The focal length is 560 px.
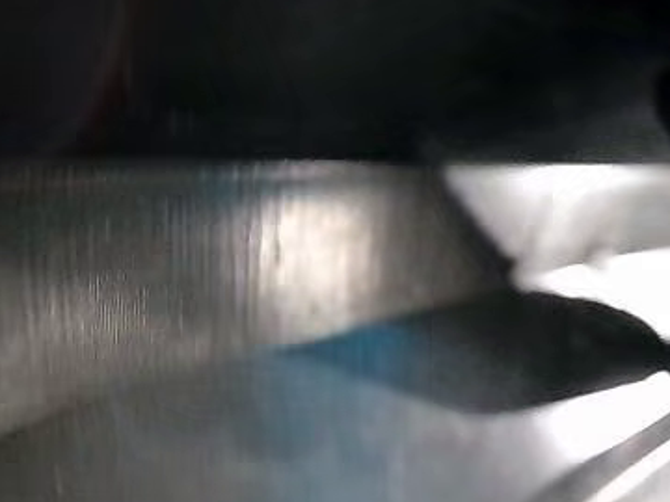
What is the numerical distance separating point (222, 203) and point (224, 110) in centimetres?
1.3

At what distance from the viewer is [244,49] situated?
7.3cm

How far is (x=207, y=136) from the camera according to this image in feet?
0.259

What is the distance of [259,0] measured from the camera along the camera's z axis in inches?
2.72

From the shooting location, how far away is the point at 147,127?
7.6 cm

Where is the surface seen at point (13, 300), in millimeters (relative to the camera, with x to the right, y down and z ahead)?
(-46, 8, 93)

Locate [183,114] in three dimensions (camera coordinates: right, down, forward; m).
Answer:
(-0.017, -0.016, 0.076)

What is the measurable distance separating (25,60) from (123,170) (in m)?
0.018

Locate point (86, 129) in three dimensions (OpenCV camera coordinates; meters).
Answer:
(-0.027, -0.013, 0.074)

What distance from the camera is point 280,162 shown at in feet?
0.277

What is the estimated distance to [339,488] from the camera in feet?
0.301

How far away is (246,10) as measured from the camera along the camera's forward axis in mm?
69

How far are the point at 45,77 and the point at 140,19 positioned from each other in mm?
12

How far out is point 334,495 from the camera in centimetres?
9.1

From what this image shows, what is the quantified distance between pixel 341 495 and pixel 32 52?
71 mm

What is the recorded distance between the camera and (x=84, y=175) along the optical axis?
0.274 feet

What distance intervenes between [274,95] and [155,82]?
0.55 inches
